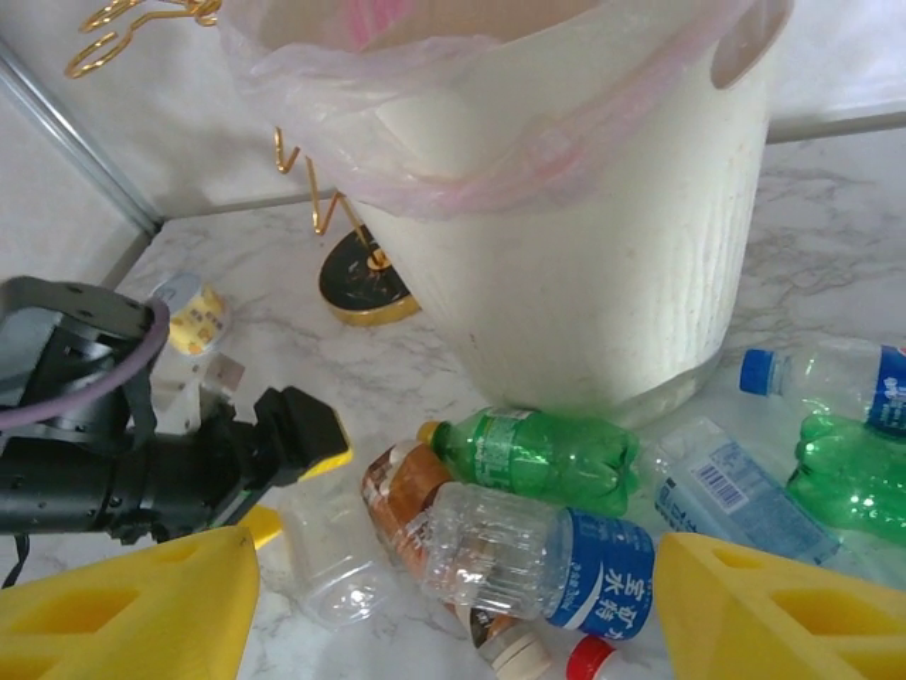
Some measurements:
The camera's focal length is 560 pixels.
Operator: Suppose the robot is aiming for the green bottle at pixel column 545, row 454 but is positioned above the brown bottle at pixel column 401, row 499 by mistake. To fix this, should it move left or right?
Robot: Right.
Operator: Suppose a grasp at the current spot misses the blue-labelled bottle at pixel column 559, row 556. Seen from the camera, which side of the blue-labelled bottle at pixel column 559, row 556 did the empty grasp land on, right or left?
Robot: Left.
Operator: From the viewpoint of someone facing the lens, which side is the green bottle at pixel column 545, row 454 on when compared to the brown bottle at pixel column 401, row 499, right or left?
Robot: Left.
